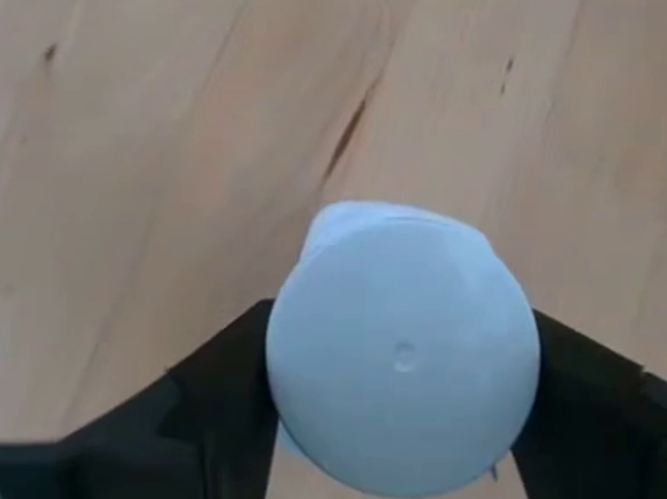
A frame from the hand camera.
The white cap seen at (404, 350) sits 3.0 centimeters from the gripper's fingertips.
